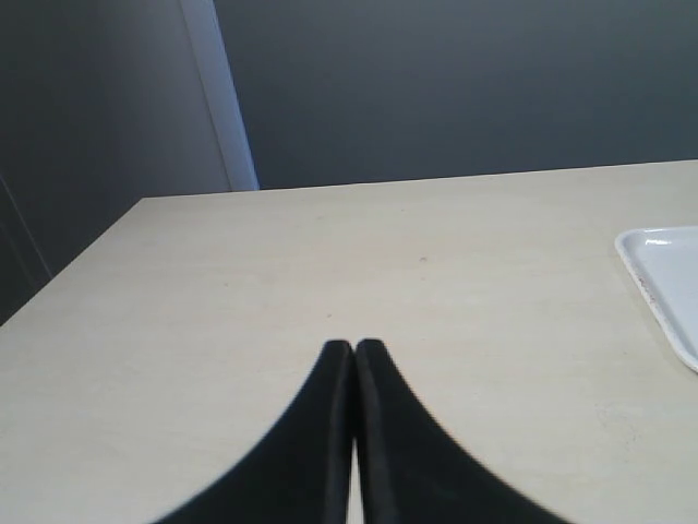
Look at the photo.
Is it the case that the spot at pixel (245, 44) is closer to the camera than the spot at pixel (142, 371)?
Answer: no
The spot at pixel (657, 202) nearer to the lens than the spot at pixel (271, 332)?
Answer: no
What distance is the spot at pixel (658, 238) from the camera at (centimeters)?
Answer: The camera is 50.7 centimetres from the spot at pixel (658, 238).
Is it the spot at pixel (374, 139) or the spot at pixel (41, 425) that's closer to the camera?
Answer: The spot at pixel (41, 425) is closer to the camera.
Tell me the distance between the spot at pixel (374, 139) and the spot at pixel (41, 425). Give it in centimeters.
Answer: Somewhere around 70.6 centimetres.
I'd like to know the distance between the spot at pixel (142, 371) and the spot at pixel (657, 202). Give it in centimeters.
Answer: Around 53.7 centimetres.
